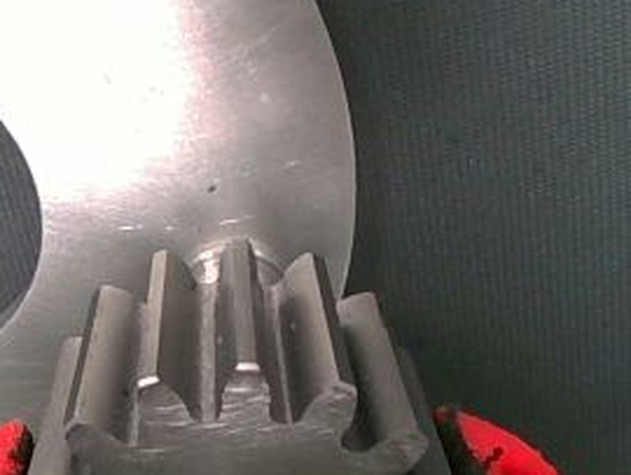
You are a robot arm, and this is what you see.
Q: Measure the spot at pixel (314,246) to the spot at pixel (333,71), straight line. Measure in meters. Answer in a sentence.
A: Going straight from the spot at pixel (314,246) to the spot at pixel (333,71) covers 0.022 meters.
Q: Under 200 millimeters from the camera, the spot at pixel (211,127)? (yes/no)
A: yes
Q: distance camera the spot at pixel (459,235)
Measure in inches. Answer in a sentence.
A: The spot at pixel (459,235) appears at a camera distance of 4.8 inches.
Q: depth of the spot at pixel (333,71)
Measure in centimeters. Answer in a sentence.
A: Looking through the camera, the spot at pixel (333,71) is about 10.5 centimeters away.
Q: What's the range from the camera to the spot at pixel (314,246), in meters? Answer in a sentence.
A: Relative to the camera, the spot at pixel (314,246) sits at a depth of 0.114 meters.
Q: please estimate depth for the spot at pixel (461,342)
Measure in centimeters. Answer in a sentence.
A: The distance from the camera to the spot at pixel (461,342) is 13.0 centimeters.
